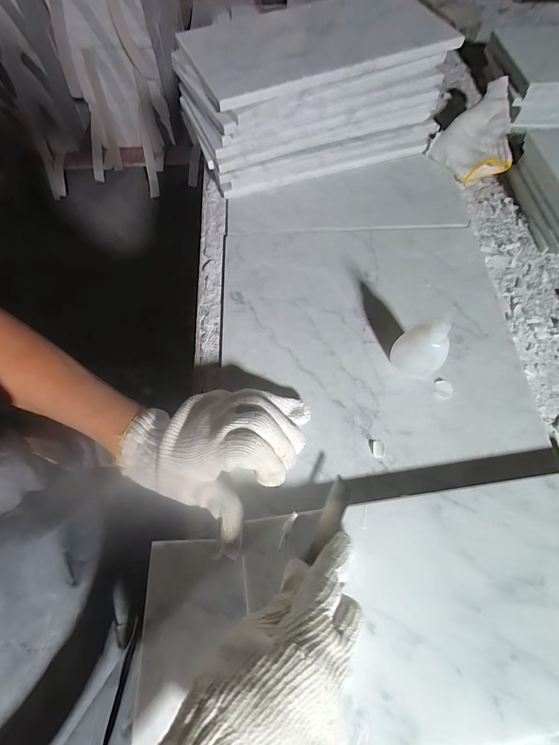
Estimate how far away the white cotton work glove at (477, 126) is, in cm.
45.9
